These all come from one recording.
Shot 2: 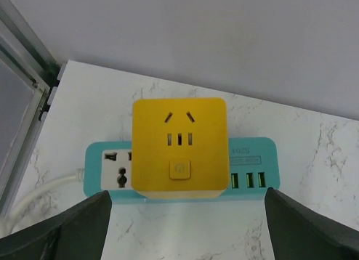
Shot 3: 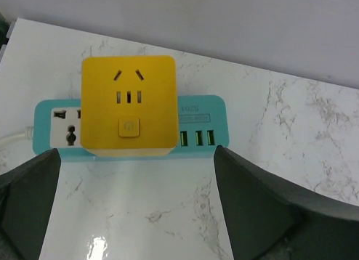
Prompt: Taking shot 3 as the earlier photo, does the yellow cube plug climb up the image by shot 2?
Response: no

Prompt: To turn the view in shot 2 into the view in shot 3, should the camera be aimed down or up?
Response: down

